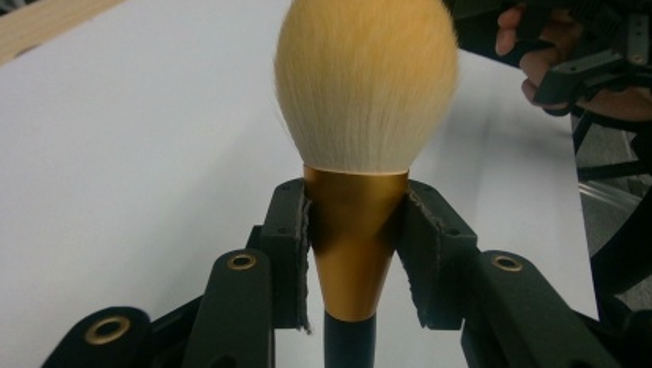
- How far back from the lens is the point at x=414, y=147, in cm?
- ~7.9 cm.
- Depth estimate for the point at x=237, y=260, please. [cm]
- ~7.0 cm.
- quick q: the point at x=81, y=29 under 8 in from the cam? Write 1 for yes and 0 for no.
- 0
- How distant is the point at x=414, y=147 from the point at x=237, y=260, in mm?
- ~47 mm.
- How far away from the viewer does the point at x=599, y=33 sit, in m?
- ~0.220 m.
